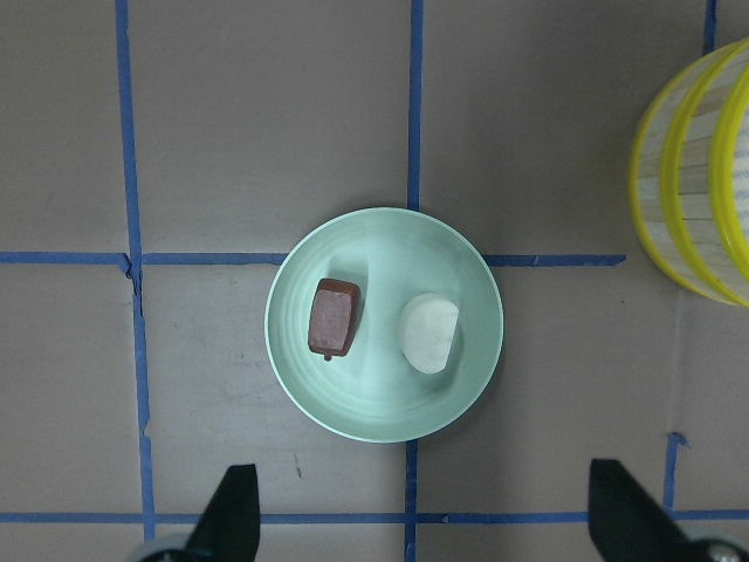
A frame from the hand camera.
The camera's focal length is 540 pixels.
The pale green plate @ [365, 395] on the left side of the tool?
Yes.
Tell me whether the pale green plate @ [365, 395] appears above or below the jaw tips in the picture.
The pale green plate @ [365, 395] appears above the jaw tips in the picture.
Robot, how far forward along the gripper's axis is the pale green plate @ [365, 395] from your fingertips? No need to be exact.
Close to 312 mm.
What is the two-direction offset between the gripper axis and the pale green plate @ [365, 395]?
It's 25 mm left and 77 mm down in the gripper's frame.
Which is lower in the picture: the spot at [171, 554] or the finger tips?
The spot at [171, 554] is lower in the picture.
